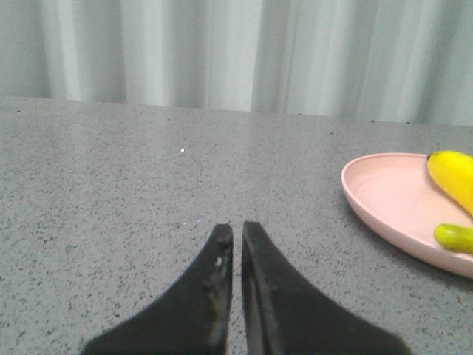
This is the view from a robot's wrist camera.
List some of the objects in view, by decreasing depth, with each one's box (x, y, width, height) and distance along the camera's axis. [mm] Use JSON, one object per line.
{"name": "pink plate", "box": [341, 153, 132, 125], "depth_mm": 366}
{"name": "yellow banana", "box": [427, 151, 46, 65], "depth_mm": 357}
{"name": "yellow banana", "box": [434, 223, 39, 31], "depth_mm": 232}

